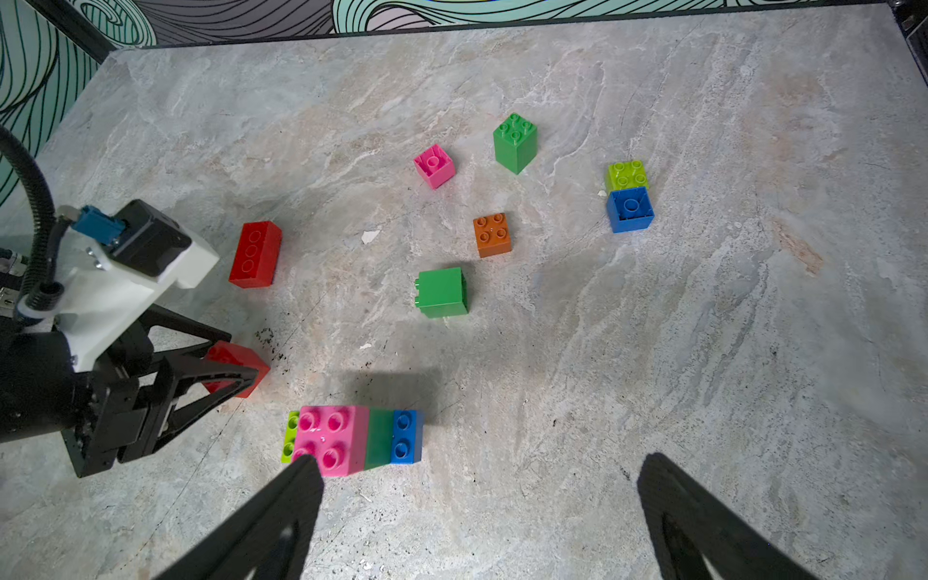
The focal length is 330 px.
(1) Sharing only one half of the picture, left or right, which half would mostly show the blue brick at pixel x=630, y=210?
(A) left
(B) right
Solution: (B)
(2) If I drag the blue brick at pixel x=630, y=210 straight away from the pink brick at pixel x=330, y=427, which way does it move in the image, left or right?
(A) right
(B) left
Solution: (A)
(3) If something moved straight from the lens to each object at the same pace, which trip, to the blue brick at pixel x=630, y=210 or the pink brick at pixel x=330, y=427, would be slower?
(A) the blue brick
(B) the pink brick
Solution: (A)
(4) If the pink brick at pixel x=330, y=427 should be pushed away from the green brick at pixel x=517, y=134, do the fingers go on its right or left side in the camera image?
(A) right
(B) left
Solution: (A)
(5) Dragging both straight at the camera, does the pink brick at pixel x=330, y=427 reach it before the blue brick at pixel x=630, y=210?
(A) yes
(B) no
Solution: (A)
